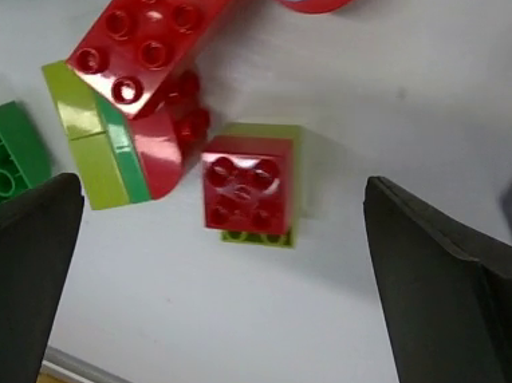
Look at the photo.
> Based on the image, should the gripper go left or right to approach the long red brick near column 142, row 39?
left
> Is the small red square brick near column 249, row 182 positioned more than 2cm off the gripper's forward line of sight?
Yes.
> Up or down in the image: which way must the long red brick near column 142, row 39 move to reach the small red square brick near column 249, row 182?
down
